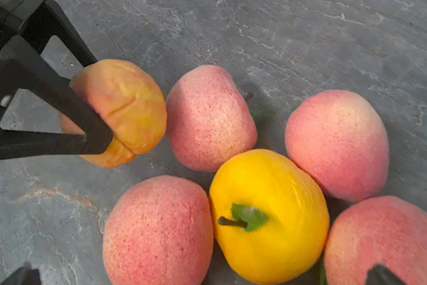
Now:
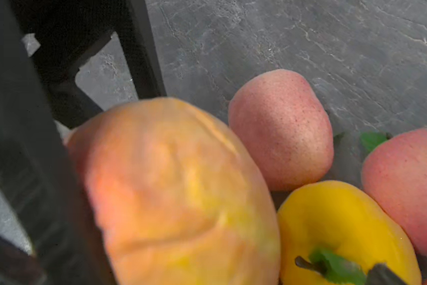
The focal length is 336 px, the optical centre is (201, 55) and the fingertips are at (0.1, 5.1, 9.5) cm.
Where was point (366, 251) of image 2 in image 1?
[271, 198]
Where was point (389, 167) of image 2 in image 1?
[298, 128]
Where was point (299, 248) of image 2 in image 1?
[223, 210]
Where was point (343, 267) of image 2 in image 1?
[255, 216]
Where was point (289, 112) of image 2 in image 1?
[204, 100]
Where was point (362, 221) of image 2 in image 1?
[269, 175]
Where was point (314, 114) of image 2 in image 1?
[226, 97]
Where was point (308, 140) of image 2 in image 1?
[223, 121]
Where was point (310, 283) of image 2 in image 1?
[234, 236]
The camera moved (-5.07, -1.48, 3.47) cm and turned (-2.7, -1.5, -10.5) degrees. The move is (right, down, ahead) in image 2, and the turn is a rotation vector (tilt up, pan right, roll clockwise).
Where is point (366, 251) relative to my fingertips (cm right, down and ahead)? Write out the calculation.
In image 1: (271, 198)
Lens distortion: small
Without the rotation = (271, 198) rotated by (2.7, 1.5, 10.5) degrees = (253, 191)
Shift in x = 253 - 366 = -113 px
Pixels from centre = 253 - 201 = 52 px
Depth = (focal length * move right - pixels from centre * move ahead) / shift = (336 * (-5.07) - 52 * 3.47) / (-113) = (-1703.52 - 180.44) / (-113) = -1883.96 / (-113) = 16.7 cm
Right of the camera ≈ 8.2 cm
Down from the camera ≈ 9.1 cm
Offset = (right, down, depth) - fingertips = (8.2, 9.1, 16.7) - (0.1, 5.1, 9.5) = (8.1, 4.0, 7.2) cm
Is that point where the fingertips would close? no
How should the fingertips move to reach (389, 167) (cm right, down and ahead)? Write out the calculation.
In image 1: (298, 128)
Lens distortion: small
Without the rotation = (298, 128) rotated by (2.7, 1.5, 10.5) degrees = (293, 129)
Shift in x = 293 - 389 = -96 px
Pixels from centre = 293 - 201 = 92 px
Depth = (focal length * move right - pixels from centre * move ahead) / shift = (336 * (-5.07) - 92 * 3.47) / (-96) = (-1703.52 - 319.24) / (-96) = -2022.76 / (-96) = 21.1 cm
Right of the camera ≈ 11.9 cm
Down from the camera ≈ 6.5 cm
Offset = (right, down, depth) - fingertips = (11.9, 6.5, 21.1) - (0.1, 5.1, 9.5) = (11.8, 1.4, 11.6) cm
Is that point where the fingertips would close? no
